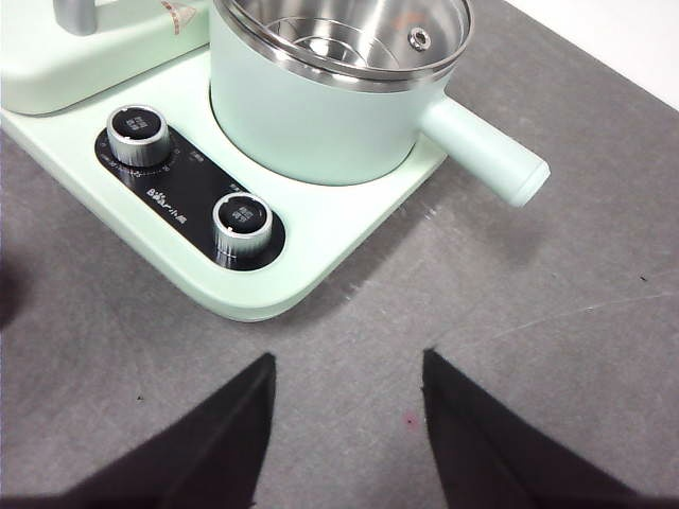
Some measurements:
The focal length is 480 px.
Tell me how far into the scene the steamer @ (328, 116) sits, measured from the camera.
26.8 cm

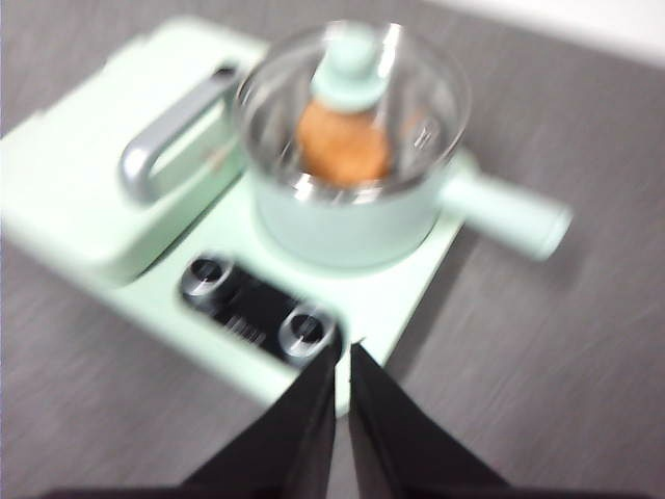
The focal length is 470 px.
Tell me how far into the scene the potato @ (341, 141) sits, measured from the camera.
31.3 cm

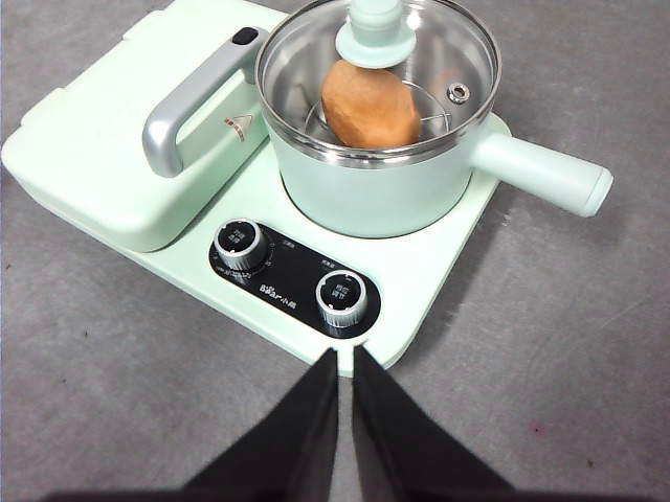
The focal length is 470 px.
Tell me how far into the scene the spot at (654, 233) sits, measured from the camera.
40.0 cm

